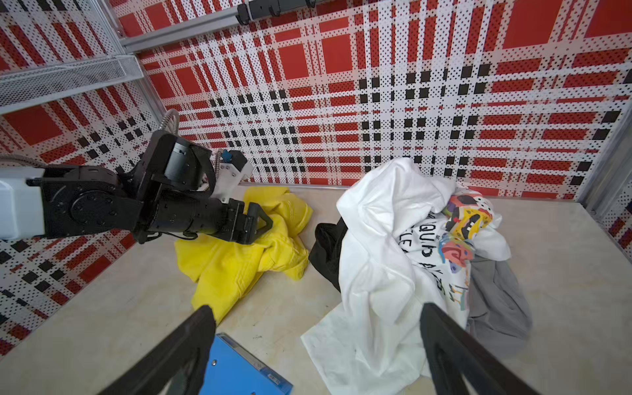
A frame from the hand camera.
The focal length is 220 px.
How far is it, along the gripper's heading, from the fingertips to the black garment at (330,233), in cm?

Roughly 28.0 centimeters.

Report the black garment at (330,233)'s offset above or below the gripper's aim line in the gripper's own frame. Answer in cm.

Down by 16.5 centimeters.

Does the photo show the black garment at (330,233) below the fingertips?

No.

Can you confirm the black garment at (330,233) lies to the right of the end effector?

Yes.

